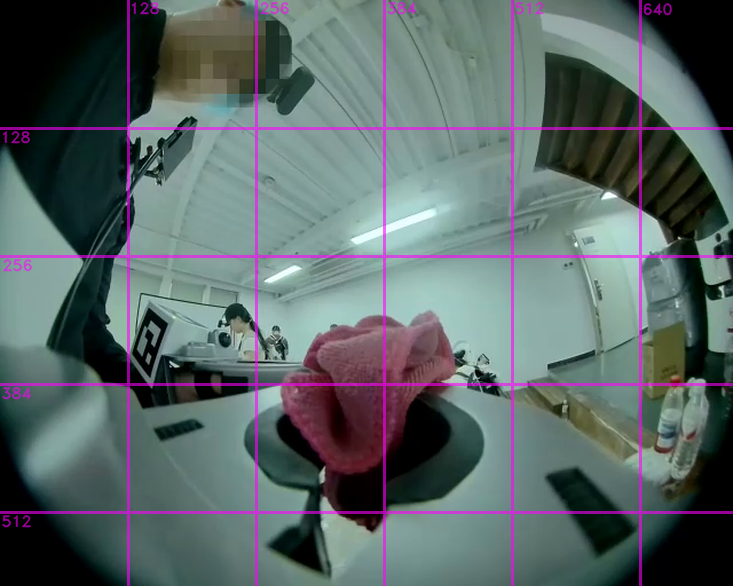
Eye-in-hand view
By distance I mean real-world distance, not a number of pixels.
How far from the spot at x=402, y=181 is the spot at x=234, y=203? 2.16 meters
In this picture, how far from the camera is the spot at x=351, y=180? 1.81 meters
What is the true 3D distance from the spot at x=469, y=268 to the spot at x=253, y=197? 3.42 meters
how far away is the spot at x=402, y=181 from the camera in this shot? 1.82 meters
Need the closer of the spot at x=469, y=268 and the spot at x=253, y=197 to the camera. the spot at x=253, y=197
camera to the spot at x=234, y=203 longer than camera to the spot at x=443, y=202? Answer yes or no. no
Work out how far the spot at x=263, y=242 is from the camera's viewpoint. 2.75 meters
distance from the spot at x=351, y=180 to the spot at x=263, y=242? 1.92 meters
